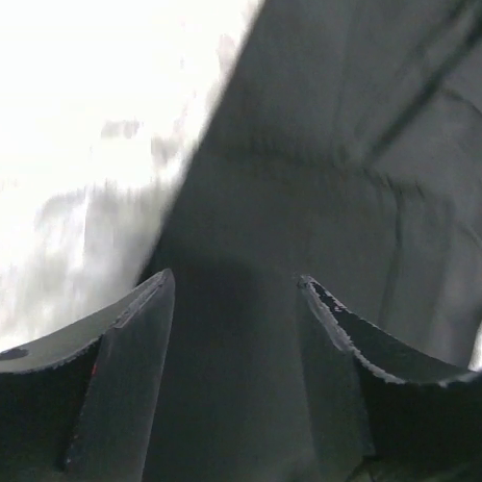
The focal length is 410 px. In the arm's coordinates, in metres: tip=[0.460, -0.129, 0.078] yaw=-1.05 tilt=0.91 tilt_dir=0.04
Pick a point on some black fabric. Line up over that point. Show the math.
Black fabric: at (359, 156)
Going straight down, the gripper lands at: (175, 258)
Error right in the image ≈ 0.116 m
Error up in the image ≈ 0.055 m
Image right, in the arm's axes = (cos(yaw), sin(yaw)) = (cos(-1.05), sin(-1.05)) = (0.498, -0.867)
Image up, in the arm's axes = (-sin(yaw), cos(yaw)) = (0.867, 0.498)
Move = error right × image right + error up × image up = 0.116 × (0.498, -0.867) + 0.055 × (0.867, 0.498) = (0.105, -0.073) m
New position = tip + move = (0.460, -0.129) + (0.105, -0.073) = (0.565, -0.202) m
Length of the move = √(0.105² + (-0.073)²) = 0.128 m
Already lined up (within 0.02 m)? 0.128 ≥ 0.02, so no
